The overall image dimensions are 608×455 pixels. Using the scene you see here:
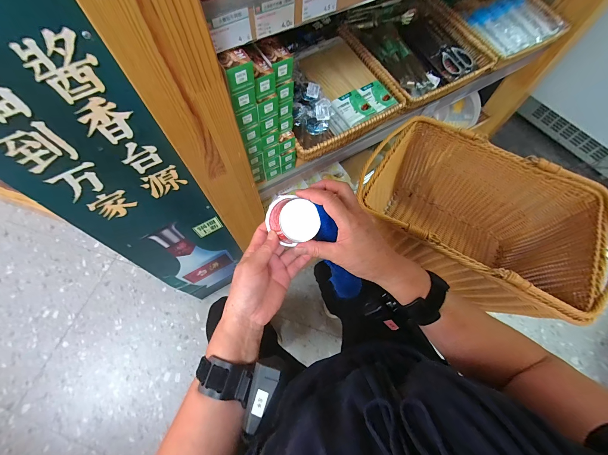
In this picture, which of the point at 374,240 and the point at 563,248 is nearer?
the point at 374,240

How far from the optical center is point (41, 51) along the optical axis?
0.843ft

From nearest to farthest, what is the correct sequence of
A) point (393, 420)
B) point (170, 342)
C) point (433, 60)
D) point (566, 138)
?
point (393, 420) → point (433, 60) → point (170, 342) → point (566, 138)

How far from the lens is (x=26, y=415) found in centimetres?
94.6

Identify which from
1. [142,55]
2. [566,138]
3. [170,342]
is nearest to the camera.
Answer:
[142,55]

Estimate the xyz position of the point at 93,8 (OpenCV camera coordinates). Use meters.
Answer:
(-0.184, -0.192, 0.225)

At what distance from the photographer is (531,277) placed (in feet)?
1.963

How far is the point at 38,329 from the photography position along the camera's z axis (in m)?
1.064

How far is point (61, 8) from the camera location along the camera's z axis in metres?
0.243

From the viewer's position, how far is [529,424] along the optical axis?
7.09 inches

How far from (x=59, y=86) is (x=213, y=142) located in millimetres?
179

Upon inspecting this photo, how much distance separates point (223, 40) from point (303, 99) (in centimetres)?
35.8

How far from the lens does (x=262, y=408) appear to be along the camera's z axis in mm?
263

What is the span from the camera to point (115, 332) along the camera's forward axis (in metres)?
1.055

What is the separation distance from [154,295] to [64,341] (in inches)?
14.60

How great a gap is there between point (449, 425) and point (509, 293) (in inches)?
15.22

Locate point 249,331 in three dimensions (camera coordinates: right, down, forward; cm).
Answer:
(-6.3, 12.0, 29.7)

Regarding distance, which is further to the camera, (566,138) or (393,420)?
(566,138)

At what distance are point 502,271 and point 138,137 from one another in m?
0.633

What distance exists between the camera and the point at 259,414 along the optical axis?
26.2 cm

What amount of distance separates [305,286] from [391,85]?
31.68 inches

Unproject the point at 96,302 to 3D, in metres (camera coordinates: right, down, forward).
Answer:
(-0.899, 0.325, 1.113)
